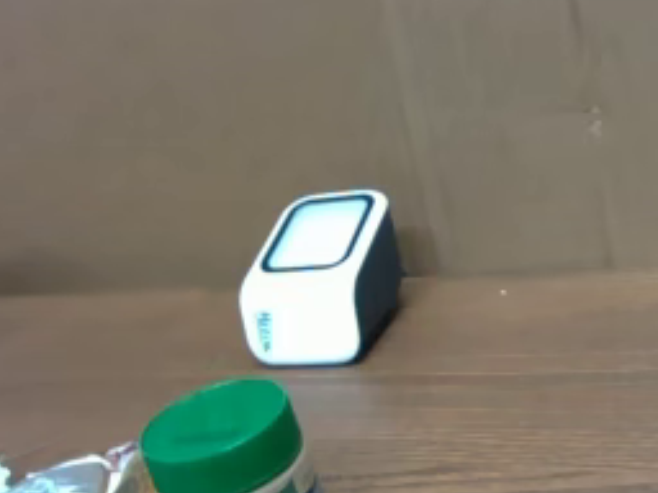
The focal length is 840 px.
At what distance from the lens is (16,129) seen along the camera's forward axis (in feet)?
2.941

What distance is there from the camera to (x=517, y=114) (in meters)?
0.613

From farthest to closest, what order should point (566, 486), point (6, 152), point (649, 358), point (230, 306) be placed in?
point (6, 152) > point (230, 306) > point (649, 358) > point (566, 486)

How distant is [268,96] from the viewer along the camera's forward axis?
72.3 centimetres

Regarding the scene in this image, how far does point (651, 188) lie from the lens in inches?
22.91

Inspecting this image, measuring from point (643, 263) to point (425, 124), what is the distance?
200 mm

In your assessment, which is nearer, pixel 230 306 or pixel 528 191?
pixel 528 191

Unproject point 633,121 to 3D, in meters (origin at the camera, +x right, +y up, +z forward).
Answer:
(0.215, 0.090, 0.571)

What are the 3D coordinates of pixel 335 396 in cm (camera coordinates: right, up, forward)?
(0.6, -9.8, 54.8)

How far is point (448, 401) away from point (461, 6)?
0.942 feet

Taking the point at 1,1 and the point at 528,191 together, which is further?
the point at 1,1

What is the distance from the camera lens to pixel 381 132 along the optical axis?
0.680m

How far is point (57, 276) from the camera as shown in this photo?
96.1 centimetres

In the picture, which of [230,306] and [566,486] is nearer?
[566,486]

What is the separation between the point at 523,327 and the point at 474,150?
0.504 feet

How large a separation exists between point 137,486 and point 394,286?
0.276m

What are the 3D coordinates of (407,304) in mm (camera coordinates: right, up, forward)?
(63, -45, 658)

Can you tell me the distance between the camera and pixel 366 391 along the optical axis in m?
0.543

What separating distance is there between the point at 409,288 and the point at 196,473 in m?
0.358

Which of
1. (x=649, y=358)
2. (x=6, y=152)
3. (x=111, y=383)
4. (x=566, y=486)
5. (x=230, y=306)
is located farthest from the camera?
(x=6, y=152)

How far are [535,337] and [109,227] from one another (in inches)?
19.47

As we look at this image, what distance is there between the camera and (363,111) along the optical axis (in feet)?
2.234

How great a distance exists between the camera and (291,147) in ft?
2.400
